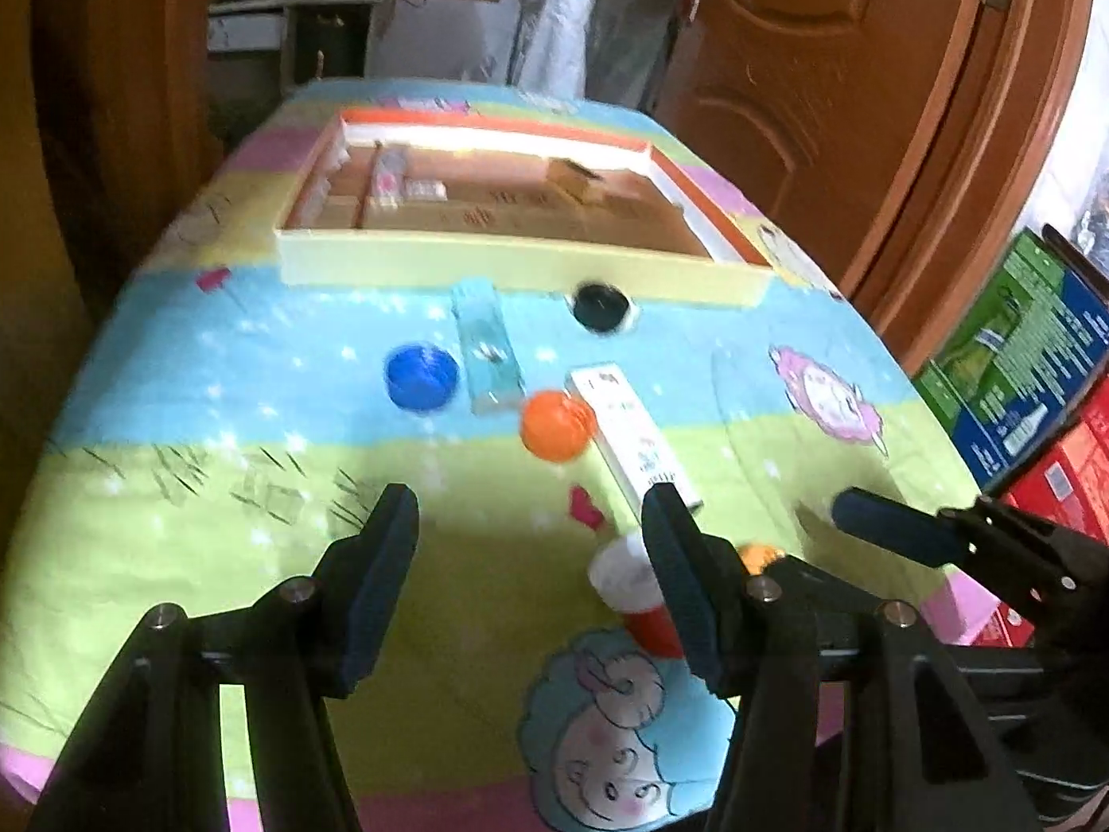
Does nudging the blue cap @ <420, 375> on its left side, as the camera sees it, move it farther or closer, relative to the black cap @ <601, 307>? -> closer
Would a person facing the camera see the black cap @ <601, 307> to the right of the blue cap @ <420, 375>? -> no
